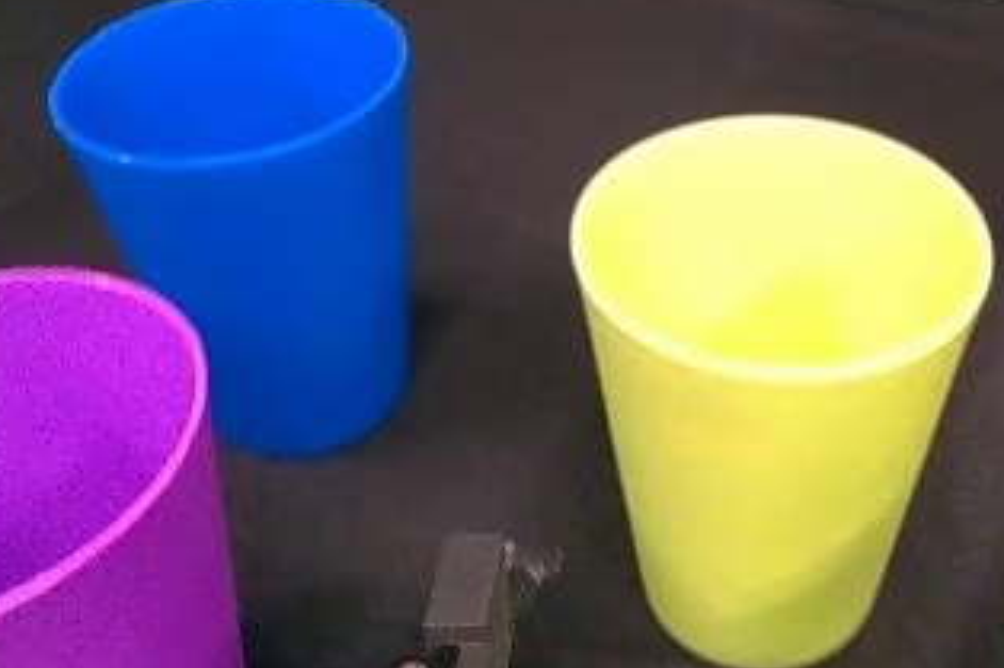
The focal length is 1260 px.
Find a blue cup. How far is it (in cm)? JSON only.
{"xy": [235, 116], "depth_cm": 26.4}
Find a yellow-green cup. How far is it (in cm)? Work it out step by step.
Location: (781, 266)
Endpoints: (753, 117), (862, 623)
Size in pixels = sqrt((862 - 753)^2 + (623 - 117)^2) = 518 px
Real size: about 9.0 cm
Distance from the camera = focal length * real size / size in pixels = 1260 * 9.0 / 518 = 21.9 cm
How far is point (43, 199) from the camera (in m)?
0.33
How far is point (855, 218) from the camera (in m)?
0.21
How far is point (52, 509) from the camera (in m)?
0.20
